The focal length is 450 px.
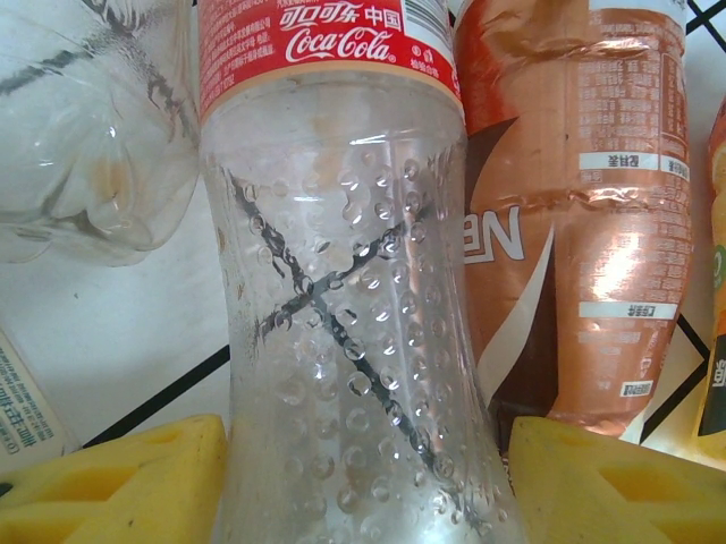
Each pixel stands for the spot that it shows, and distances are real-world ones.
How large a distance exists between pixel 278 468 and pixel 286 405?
12 mm

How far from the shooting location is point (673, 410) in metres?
0.15

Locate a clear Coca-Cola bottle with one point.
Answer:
(340, 295)

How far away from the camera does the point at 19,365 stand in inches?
4.52

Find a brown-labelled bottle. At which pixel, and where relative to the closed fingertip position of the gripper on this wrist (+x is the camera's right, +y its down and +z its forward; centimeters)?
(573, 215), offset (4.2, -4.6, -0.2)

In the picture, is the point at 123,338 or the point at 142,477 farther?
the point at 123,338

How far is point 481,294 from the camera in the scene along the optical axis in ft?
0.33

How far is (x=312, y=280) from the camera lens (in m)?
0.09

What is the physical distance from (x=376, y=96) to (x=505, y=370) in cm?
6.4

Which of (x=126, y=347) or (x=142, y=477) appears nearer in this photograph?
(x=142, y=477)

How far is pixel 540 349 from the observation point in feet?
0.31

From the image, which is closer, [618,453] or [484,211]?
[618,453]

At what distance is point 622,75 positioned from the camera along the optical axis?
0.311ft

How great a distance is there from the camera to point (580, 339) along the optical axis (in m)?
0.09

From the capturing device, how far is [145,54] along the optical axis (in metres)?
0.14

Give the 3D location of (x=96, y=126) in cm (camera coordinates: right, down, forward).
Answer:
(-7.8, -4.4, 13.1)

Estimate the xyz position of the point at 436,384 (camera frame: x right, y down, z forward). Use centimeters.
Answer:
(1.5, 2.2, 8.9)

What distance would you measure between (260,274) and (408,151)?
0.129 ft
